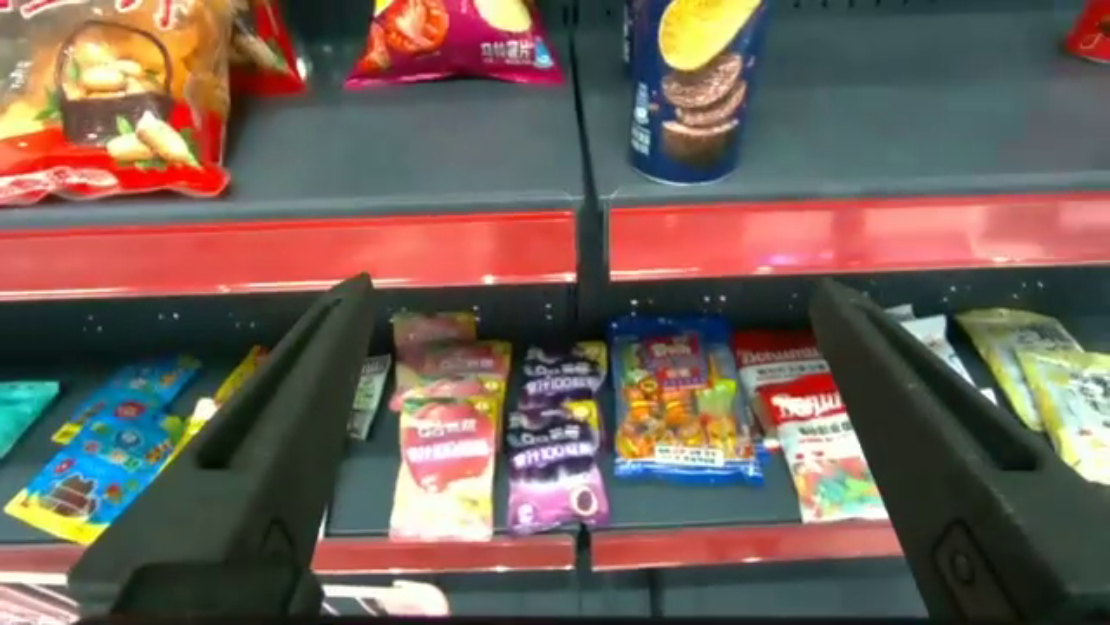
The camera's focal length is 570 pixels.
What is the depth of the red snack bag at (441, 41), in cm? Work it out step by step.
Physical size ≈ 13.4 cm
Opposite edges: (367, 44), (546, 39)
Apparent size = sqrt((546 - 367)^2 + (44 - 39)^2) = 179 px
Depth = focal length * physical size / apparent size = 570 * 13.4 / 179 = 42.7 cm
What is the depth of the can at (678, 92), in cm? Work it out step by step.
Physical size ≈ 6.1 cm
Opposite edges: (633, 92), (751, 92)
Apparent size = 751 - 633 = 118 px
Depth = focal length * physical size / apparent size = 570 * 6.1 / 118 = 29.5 cm
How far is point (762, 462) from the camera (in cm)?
63.8
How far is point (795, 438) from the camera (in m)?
0.64
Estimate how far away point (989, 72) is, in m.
0.43
